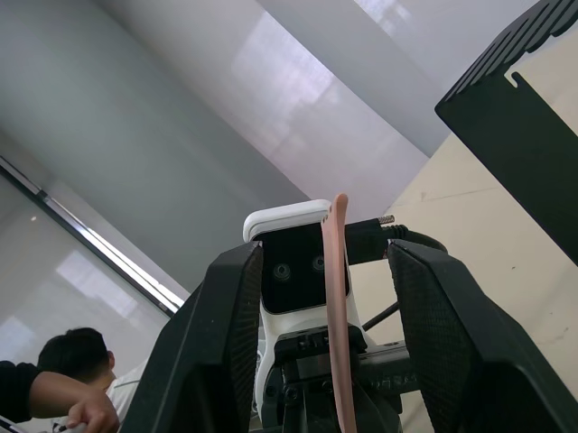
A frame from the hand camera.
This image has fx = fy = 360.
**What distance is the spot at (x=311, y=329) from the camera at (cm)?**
The depth is 16.1 cm.

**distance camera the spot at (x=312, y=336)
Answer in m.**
It's about 0.153 m away.

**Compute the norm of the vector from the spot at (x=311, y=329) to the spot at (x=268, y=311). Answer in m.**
Close to 0.021 m.

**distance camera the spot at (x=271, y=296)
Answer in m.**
Around 0.165 m.

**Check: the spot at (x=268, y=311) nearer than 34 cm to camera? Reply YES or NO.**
YES.

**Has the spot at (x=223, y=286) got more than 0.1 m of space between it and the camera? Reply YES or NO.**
NO.

